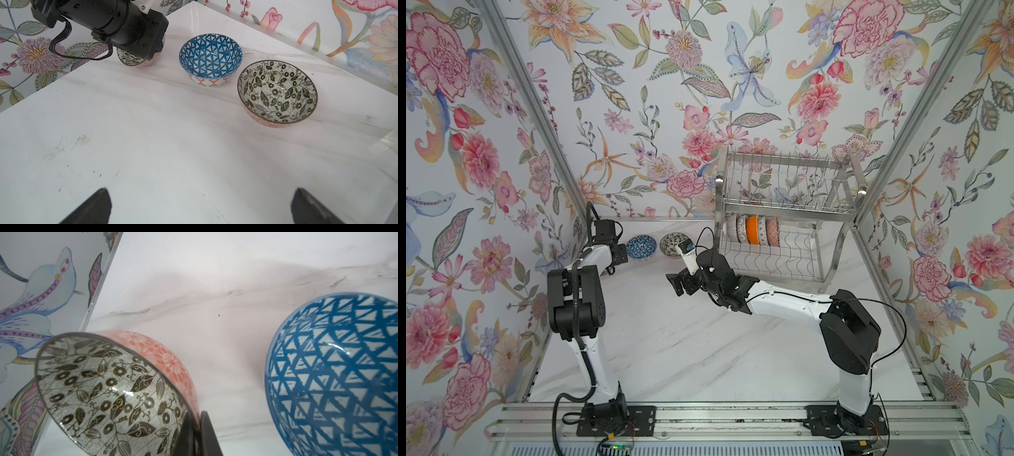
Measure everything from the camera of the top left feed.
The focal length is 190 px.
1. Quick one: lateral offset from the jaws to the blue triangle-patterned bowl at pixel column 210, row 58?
Right 2.9 centimetres.
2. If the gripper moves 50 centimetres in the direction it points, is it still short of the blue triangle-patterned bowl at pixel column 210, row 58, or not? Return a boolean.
False
